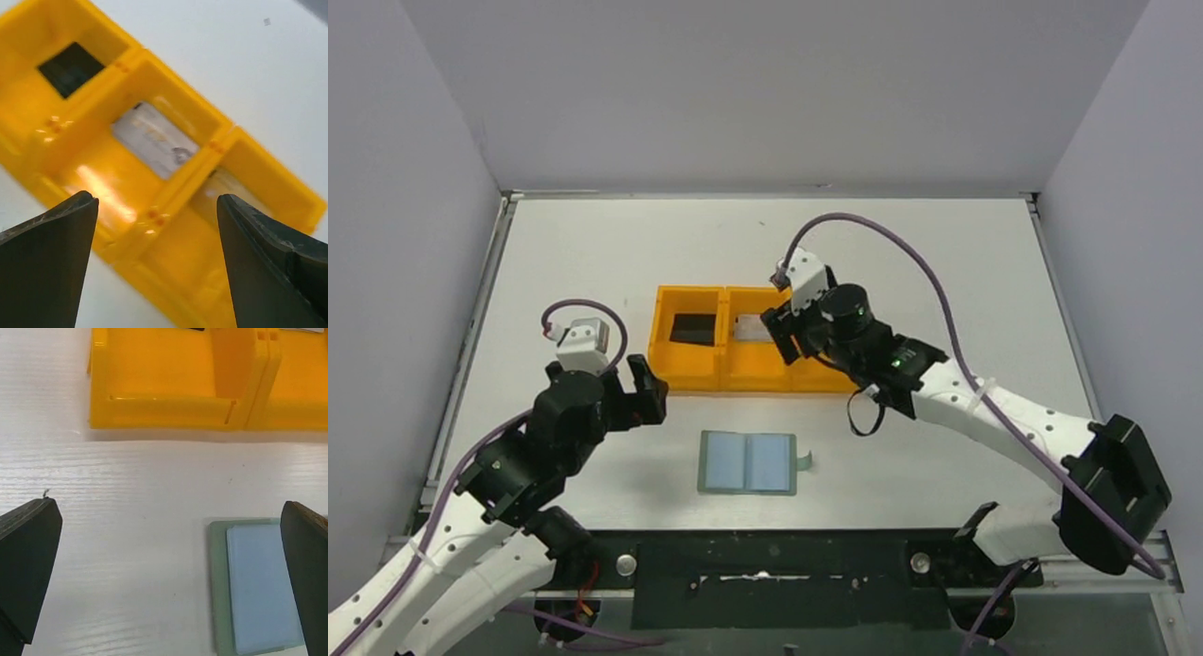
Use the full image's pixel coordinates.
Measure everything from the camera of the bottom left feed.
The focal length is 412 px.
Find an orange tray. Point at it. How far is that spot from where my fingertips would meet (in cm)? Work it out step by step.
Where the fingertips would meet: pixel (168, 507), depth ≈ 14.9 cm
Orange tray: pixel (182, 411), depth ≈ 30.6 cm
Forward = object depth - fingertip depth = 30.6 - 14.9 = 15.7 cm
Right of the fingertips ≈ 0.5 cm
Down from the fingertips ≈ -5.4 cm
Total distance = sqrt(forward^2 + right^2 + down^2) = sqrt(15.7^2 + 0.5^2 + (-5.4)^2) = 16.6 cm
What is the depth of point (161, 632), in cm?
30.6
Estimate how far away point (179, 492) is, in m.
0.33
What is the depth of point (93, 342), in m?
0.25
